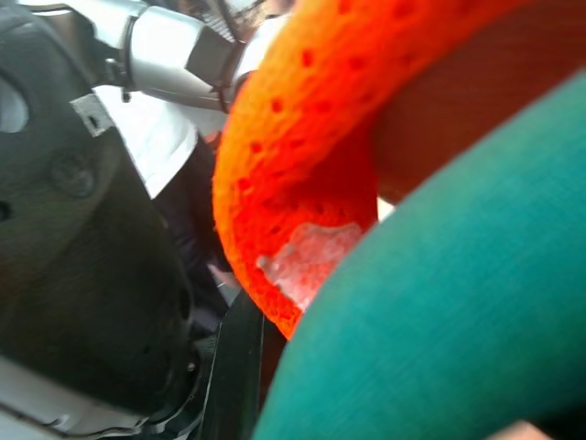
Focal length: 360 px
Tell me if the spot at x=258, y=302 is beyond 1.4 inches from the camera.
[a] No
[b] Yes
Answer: b
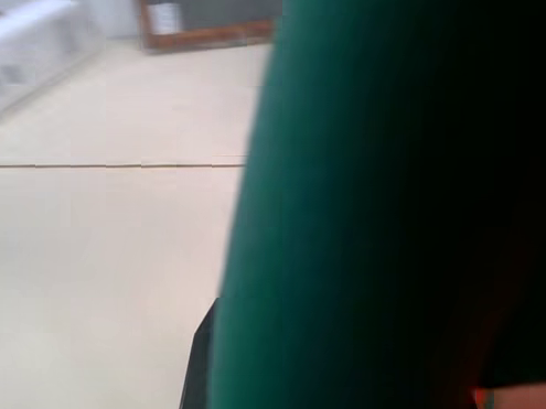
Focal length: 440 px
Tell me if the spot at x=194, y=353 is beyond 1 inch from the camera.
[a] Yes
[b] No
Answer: a
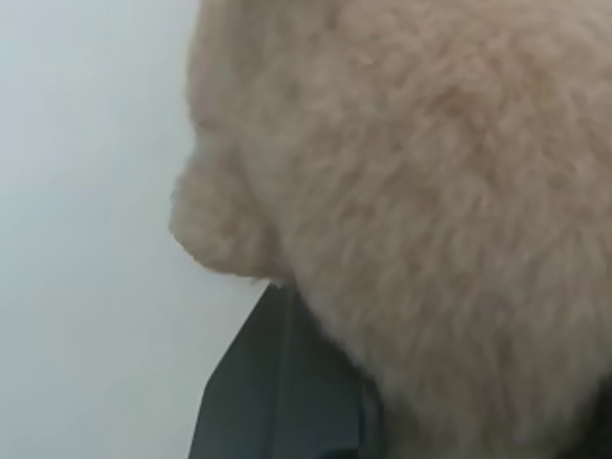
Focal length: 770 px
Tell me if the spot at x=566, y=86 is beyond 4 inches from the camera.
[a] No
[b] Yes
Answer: a
